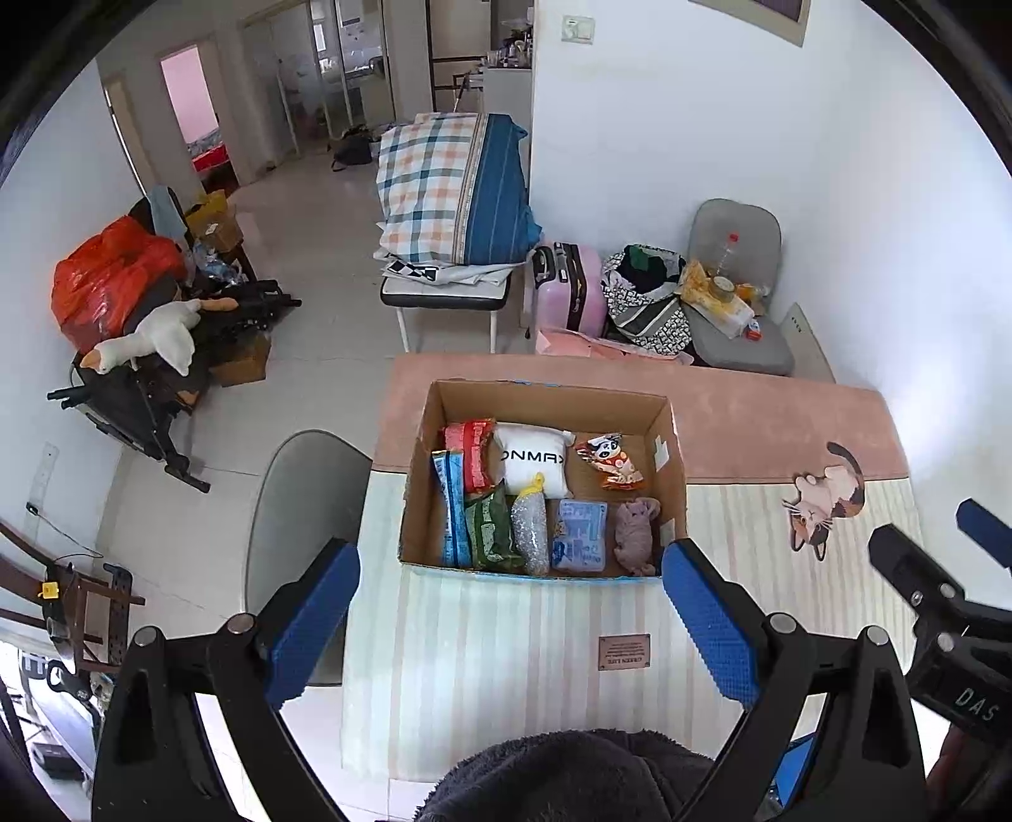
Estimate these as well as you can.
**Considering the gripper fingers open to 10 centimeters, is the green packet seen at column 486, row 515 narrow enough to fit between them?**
yes

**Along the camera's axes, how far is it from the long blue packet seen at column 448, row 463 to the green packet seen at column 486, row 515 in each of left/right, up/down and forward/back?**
right: 5 centimeters / down: 6 centimeters / back: 5 centimeters

